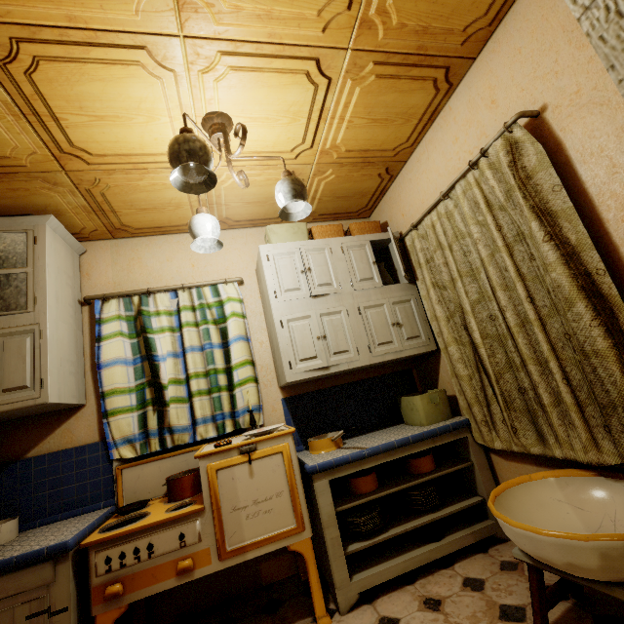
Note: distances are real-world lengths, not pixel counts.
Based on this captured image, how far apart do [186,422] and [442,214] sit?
2460 millimetres

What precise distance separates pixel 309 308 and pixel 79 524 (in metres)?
1.99

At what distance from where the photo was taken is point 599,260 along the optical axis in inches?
53.9

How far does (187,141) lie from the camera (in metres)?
1.36

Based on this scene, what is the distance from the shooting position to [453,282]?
2152mm

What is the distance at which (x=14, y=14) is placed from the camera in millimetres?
1236

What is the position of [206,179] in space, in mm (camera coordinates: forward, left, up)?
(1485, 504, 629)

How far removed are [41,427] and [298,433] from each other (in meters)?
1.89

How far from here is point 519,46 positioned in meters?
1.63

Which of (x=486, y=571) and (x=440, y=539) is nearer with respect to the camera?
(x=486, y=571)

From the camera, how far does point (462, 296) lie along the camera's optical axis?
210 cm

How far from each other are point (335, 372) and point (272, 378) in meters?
0.61

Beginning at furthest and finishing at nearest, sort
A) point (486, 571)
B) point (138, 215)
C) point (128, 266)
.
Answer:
point (128, 266)
point (138, 215)
point (486, 571)

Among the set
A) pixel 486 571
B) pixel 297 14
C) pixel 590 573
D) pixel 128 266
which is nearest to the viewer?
pixel 590 573

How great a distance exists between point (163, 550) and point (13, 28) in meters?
2.52

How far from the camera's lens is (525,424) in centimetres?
181

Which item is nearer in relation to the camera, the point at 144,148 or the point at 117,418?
the point at 144,148

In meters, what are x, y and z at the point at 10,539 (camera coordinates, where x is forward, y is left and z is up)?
(1.88, 1.81, -1.37)

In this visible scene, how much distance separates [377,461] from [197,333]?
1.71 metres

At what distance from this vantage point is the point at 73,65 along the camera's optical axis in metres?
1.45

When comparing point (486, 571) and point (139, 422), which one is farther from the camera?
point (139, 422)

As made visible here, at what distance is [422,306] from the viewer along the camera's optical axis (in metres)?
2.69

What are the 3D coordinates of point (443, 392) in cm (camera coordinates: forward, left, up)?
(246, -103, -63)
